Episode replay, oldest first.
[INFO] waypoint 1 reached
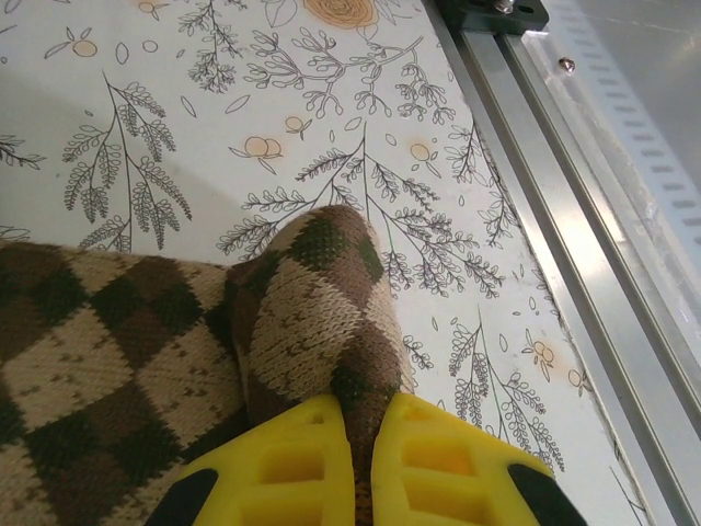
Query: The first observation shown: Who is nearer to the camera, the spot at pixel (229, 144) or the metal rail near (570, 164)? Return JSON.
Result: {"result": "spot at pixel (229, 144)"}
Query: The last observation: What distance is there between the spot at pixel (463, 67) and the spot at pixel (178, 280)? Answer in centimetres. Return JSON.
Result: {"result_cm": 18.3}
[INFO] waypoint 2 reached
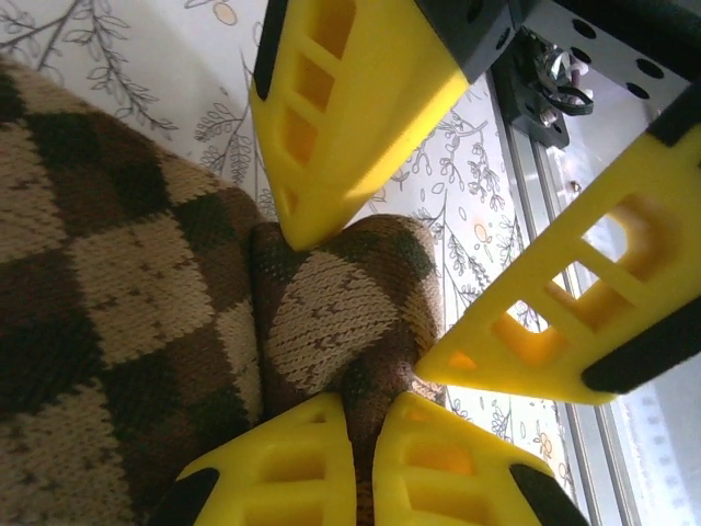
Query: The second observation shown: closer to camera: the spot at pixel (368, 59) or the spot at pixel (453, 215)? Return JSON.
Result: {"result": "spot at pixel (368, 59)"}
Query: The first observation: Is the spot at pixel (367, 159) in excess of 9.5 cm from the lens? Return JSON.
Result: {"result": true}
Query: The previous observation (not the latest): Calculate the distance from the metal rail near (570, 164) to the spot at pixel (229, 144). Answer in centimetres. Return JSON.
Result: {"result_cm": 16.4}
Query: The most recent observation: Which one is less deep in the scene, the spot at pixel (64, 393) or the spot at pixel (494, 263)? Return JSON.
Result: {"result": "spot at pixel (64, 393)"}
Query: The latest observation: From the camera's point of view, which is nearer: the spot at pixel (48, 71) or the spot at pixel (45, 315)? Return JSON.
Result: {"result": "spot at pixel (45, 315)"}
